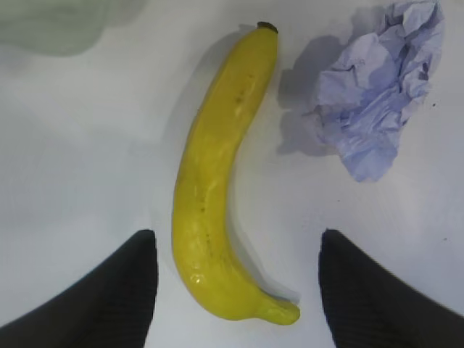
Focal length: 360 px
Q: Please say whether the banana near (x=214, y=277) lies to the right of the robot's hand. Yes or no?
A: no
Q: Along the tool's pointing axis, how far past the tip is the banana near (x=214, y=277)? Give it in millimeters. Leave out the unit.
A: 74
